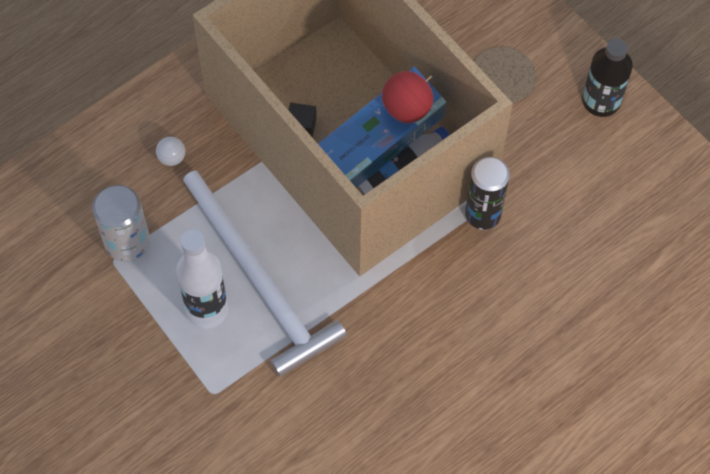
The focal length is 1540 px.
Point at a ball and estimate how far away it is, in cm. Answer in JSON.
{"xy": [170, 151], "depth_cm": 225.6}
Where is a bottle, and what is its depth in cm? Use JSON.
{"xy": [607, 79], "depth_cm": 223.7}
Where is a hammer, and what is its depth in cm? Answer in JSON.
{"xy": [265, 286], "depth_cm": 218.2}
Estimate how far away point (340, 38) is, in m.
2.383
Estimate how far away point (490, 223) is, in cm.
222.7
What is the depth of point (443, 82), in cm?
220.8
